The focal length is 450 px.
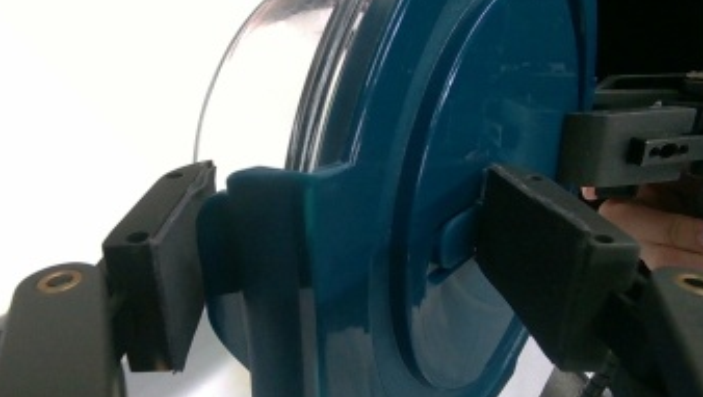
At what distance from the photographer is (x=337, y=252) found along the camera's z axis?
7.8cm

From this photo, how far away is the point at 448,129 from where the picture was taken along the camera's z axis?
0.317 feet

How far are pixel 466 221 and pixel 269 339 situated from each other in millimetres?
53

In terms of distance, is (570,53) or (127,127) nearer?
(570,53)

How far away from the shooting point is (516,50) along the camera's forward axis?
0.389 feet

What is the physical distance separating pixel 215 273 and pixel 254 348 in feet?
0.054

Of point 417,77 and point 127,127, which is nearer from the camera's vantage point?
point 417,77

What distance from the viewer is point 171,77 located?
0.447 m

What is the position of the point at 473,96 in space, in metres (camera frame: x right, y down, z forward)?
(0.027, -0.023, 0.102)

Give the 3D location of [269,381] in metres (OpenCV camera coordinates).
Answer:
(-0.016, 0.035, 0.085)

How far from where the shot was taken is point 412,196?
0.291ft

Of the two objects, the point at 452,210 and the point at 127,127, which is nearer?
the point at 452,210

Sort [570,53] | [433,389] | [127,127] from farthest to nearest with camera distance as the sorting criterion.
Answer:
[127,127]
[570,53]
[433,389]

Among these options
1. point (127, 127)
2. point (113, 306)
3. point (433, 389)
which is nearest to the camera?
point (113, 306)

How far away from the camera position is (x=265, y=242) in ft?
0.249

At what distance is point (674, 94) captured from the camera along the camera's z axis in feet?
0.680

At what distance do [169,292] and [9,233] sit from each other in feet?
1.042

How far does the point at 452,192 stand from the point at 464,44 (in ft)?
0.103

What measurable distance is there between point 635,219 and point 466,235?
167 mm

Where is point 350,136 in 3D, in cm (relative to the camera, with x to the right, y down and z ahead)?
(0.0, -1.1, 7.8)

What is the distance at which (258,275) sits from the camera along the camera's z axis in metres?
0.078

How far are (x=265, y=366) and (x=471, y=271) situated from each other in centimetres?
6.2

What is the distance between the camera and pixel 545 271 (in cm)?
8.5
